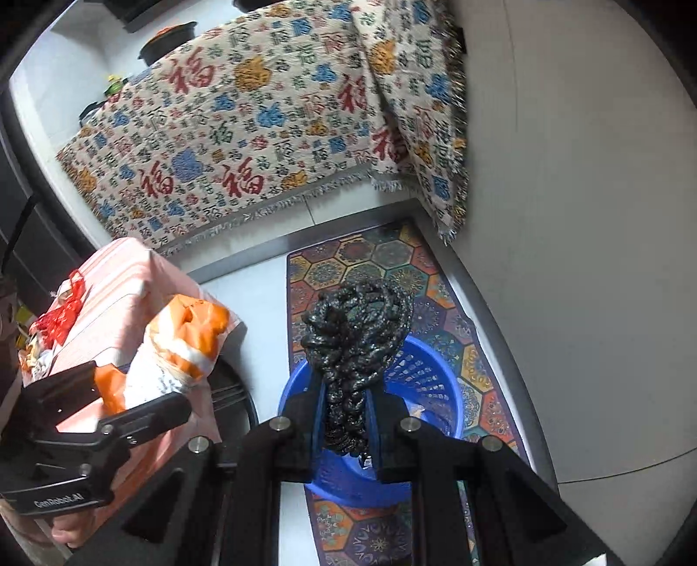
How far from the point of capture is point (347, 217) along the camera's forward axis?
88.6 cm

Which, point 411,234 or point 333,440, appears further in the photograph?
point 411,234

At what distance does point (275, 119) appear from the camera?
560mm

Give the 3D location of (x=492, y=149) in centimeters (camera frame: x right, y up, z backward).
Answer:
(24.4, 24.7, -34.2)

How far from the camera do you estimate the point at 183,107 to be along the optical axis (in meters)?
0.453

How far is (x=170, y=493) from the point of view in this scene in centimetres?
4.5

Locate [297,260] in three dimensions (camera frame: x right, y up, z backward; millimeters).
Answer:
(-166, 139, -934)

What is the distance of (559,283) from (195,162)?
85.2cm

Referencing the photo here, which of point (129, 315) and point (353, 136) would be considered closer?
point (129, 315)

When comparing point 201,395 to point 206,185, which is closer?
point 201,395

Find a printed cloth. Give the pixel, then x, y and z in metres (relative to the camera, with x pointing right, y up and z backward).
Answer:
(244, 131), at (-0.261, 0.440, -0.566)

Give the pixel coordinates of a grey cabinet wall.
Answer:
(588, 218)

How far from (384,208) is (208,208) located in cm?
58.0

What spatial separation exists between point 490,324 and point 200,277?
997 millimetres

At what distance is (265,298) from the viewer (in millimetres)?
844

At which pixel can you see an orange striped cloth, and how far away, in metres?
[118, 279], 0.293 metres

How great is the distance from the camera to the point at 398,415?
85mm

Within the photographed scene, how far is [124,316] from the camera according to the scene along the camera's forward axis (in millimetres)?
241

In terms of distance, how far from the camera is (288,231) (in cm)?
87.5

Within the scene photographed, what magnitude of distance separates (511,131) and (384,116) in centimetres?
37.3
